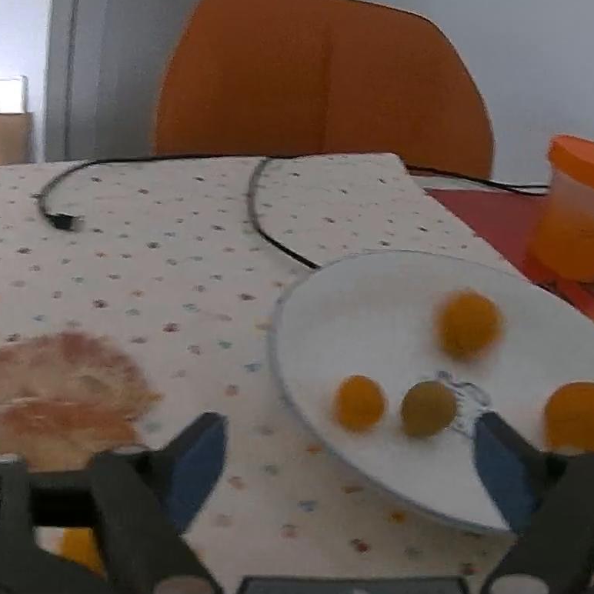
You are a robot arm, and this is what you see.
In a depth map from this camera where larger values mean farther, would the orange-lidded cup have a smaller value than the larger orange seen at (583,416)?
no
In a Ken Burns effect going from the orange-lidded cup to the small orange fruit seen at (359,403), does the view drift right or left?
left
From the camera's perspective, is 'to the left of the blurred orange seen at (468,324)' a wrong description of where the orange-lidded cup is?
yes
Quick one: tapping the blurred orange seen at (468,324) to move it farther from the small orange fruit seen at (359,403). right or left side, as seen in the image?
left
Which border of the frame, left or right, lies nearest the olive-green fruit seen at (428,408)?
right
When rendering a z-buffer whose values increase with distance from the camera, which has the larger value, the olive-green fruit seen at (428,408) or the orange-lidded cup?
the orange-lidded cup
